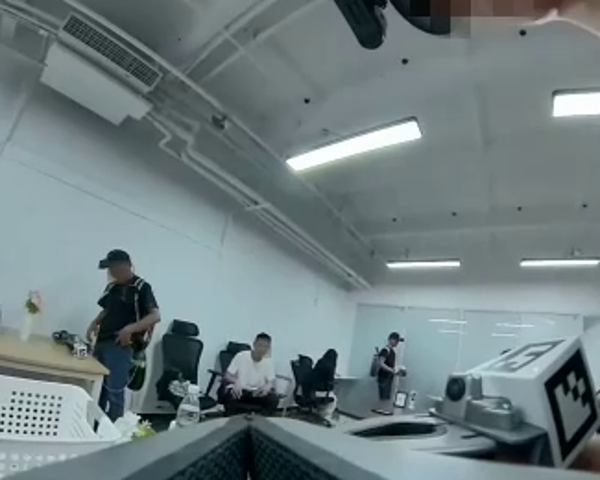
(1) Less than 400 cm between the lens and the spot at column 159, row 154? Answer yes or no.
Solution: Yes.
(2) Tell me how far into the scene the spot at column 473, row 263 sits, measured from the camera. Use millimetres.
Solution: Approx. 5461 mm.
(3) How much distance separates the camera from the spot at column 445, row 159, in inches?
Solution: Approx. 144.3 in.
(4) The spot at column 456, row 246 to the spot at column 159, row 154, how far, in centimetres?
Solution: Approx. 566.8 cm.
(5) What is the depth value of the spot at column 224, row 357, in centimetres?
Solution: Approx. 332.3 cm.
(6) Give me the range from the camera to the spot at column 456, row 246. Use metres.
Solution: Approx. 5.634 m.
